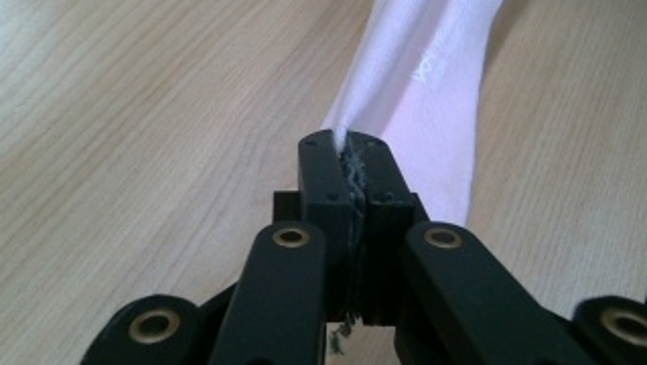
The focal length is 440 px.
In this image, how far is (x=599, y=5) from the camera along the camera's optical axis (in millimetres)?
220

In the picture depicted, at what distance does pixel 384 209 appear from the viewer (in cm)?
8.4

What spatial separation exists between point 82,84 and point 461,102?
14.8cm

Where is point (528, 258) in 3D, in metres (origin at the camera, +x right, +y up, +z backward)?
(0.070, -0.026, -0.157)

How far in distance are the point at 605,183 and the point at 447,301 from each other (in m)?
0.146

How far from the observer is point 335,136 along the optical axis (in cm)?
12.1

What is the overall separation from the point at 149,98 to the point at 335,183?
0.107 meters

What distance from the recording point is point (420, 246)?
74 mm

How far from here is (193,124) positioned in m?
0.162

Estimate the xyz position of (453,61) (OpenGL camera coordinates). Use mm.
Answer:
(51, 48, -176)

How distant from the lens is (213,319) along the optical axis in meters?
0.064

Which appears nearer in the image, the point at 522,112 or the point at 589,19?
the point at 522,112

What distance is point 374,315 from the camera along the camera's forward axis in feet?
0.296

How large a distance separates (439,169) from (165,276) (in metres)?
0.102

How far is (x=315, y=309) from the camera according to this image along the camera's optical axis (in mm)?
60

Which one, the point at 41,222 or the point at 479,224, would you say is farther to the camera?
the point at 479,224

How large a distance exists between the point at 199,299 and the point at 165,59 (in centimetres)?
9.7

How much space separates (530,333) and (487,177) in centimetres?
12.0

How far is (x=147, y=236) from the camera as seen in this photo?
0.468 feet

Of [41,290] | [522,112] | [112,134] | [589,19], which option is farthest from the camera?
[589,19]

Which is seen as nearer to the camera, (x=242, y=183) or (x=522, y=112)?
(x=242, y=183)

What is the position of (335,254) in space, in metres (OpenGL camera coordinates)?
(0.002, -0.014, -0.085)

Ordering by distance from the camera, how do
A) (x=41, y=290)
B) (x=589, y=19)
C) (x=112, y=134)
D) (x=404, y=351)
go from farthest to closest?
1. (x=589, y=19)
2. (x=112, y=134)
3. (x=41, y=290)
4. (x=404, y=351)
